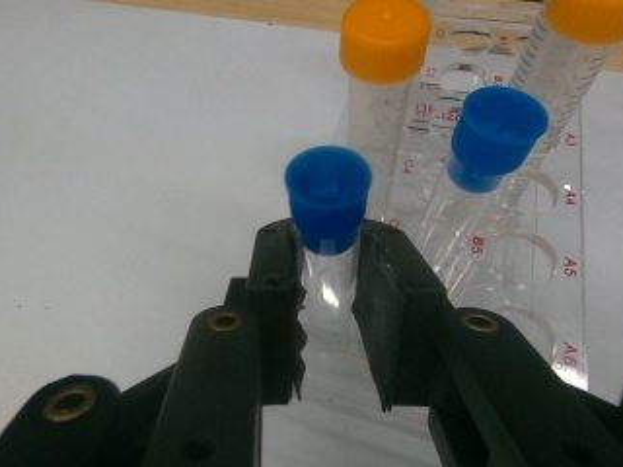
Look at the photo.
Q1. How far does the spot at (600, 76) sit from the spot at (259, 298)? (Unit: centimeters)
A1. Close to 27.9 cm.

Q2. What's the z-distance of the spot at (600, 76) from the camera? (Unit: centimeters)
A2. Its depth is about 26.0 cm.

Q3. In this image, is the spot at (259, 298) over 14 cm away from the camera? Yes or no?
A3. No

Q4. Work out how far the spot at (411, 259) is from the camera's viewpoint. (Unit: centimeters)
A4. It's 8.4 cm away.

